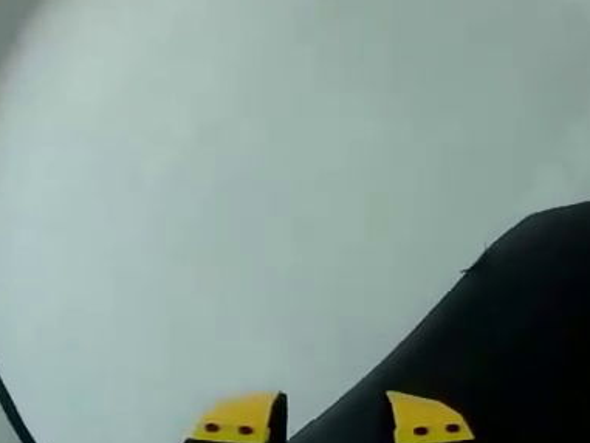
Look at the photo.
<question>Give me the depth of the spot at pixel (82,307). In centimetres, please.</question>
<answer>Approx. 56.0 centimeters.</answer>
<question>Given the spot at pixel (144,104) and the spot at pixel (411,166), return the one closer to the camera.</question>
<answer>The spot at pixel (411,166).</answer>
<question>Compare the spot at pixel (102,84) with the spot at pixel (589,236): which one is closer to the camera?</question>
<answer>The spot at pixel (589,236).</answer>
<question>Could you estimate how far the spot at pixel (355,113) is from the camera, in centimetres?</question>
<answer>Approx. 42.3 centimeters.</answer>
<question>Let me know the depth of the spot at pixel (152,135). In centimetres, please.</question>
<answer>Approx. 51.9 centimeters.</answer>
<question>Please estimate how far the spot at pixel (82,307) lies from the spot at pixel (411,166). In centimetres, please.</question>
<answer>Approx. 66.4 centimeters.</answer>
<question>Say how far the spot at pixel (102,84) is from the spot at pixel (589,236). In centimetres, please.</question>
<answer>Approx. 79.7 centimeters.</answer>
